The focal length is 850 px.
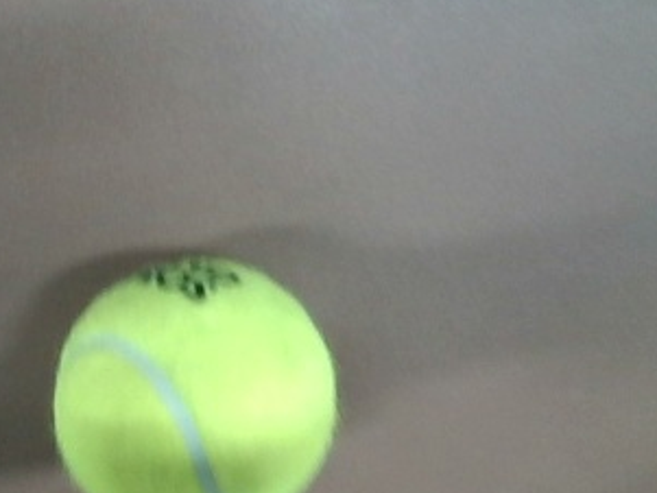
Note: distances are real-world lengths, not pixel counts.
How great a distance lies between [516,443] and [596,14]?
123 millimetres

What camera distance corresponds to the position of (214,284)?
192mm

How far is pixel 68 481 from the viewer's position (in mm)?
237

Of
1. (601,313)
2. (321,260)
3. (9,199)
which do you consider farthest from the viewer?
(601,313)

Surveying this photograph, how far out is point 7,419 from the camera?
22.8 centimetres

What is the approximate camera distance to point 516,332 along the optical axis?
0.251 m

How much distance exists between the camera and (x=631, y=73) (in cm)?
23.4

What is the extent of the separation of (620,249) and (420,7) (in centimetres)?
8.9

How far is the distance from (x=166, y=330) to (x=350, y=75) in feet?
0.272

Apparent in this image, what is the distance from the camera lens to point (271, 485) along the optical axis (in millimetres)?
187

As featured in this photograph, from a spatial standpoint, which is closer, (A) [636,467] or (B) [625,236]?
(B) [625,236]

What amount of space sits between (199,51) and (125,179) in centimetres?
3.8

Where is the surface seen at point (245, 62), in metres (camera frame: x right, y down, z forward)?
(-0.021, -0.046, 0.213)

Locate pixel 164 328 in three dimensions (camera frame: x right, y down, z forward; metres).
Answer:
(-0.036, 0.018, 0.181)

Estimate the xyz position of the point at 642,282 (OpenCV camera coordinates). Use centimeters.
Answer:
(8.7, 1.0, 25.4)

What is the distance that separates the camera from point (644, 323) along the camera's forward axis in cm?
25.8

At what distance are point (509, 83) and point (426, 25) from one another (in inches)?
1.07

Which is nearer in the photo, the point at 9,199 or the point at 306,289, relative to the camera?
the point at 9,199

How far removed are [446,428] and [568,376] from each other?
0.038 metres

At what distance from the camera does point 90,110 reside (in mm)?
208

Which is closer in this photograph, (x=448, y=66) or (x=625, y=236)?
(x=448, y=66)

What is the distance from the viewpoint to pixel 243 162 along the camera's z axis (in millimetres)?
220

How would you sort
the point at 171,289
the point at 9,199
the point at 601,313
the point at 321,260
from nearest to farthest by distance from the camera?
the point at 171,289 → the point at 9,199 → the point at 321,260 → the point at 601,313
